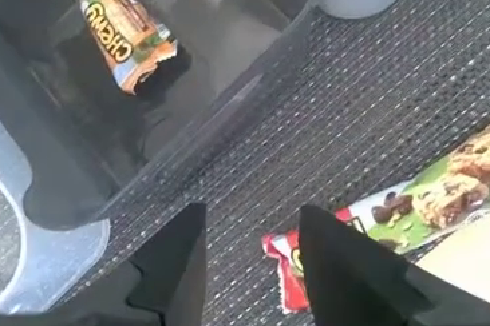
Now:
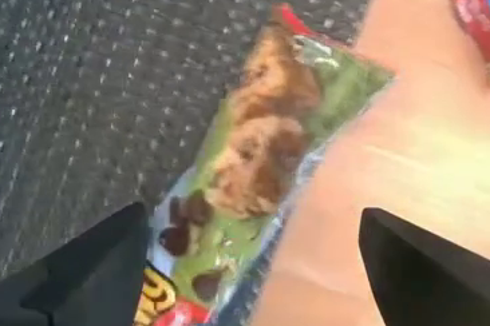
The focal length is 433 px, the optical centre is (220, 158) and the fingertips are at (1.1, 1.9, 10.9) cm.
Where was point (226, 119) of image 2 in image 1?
[444, 166]
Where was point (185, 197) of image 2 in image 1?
[399, 195]
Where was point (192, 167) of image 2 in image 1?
[407, 181]
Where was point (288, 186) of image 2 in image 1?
[459, 220]
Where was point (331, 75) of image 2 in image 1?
out of view
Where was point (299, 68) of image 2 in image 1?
out of view
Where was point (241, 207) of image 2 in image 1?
[428, 217]
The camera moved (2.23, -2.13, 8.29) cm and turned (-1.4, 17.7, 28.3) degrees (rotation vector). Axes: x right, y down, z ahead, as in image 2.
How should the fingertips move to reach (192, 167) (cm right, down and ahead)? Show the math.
In image 1: (407, 181)
Lens distortion: small
Without the rotation = (407, 181) rotated by (1.4, -17.7, -28.3) degrees = (255, 116)
Disparity in x = 255 - 192 = 63 px
Pixels from centre = 255 - 220 = 35 px
Depth = (focal length * move right - pixels from centre * move ahead) / disparity = (433 * 2.23 - 35 * 8.29) / 63 = (965.59 - 290.15) / 63 = 675.44 / 63 = 10.7 cm
Right of the camera = (x - centre x) * depth / focal length = (192 - 220) * 10.7 / 433 = -0.7 cm
Down from the camera = (y - centre y) * depth / focal length = (167 - 158) * 10.7 / 433 = 0.2 cm
From the fingertips = (right, down, depth) - fingertips = (-0.7, 0.2, 10.7) - (1.1, 1.9, 10.9) = (-1.8, -1.7, -0.2) cm
Between the fingers? maybe
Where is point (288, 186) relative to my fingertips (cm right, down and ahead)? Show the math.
In image 1: (459, 220)
Lens distortion: small
Without the rotation = (459, 220) rotated by (1.4, -17.7, -28.3) degrees = (308, 126)
Disparity in y = 126 - 186 = -60 px
Pixels from centre = 126 - 158 = -32 px
Depth = (focal length * move down - pixels from centre * move ahead) / disparity = (433 * (-2.13) - (-32) * 8.29) / (-60) = (-922.29 - (-265.28)) / (-60) = -657.01 / (-60) = 11.0 cm
Right of the camera = (x - centre x) * depth / focal length = (288 - 220) * 11.0 / 433 = 1.7 cm
Down from the camera = (y - centre y) * depth / focal length = (186 - 158) * 11.0 / 433 = 0.7 cm
From the fingertips = (right, down, depth) - fingertips = (1.7, 0.7, 11.0) - (1.1, 1.9, 10.9) = (0.6, -1.2, 0.1) cm
Between the fingers? maybe
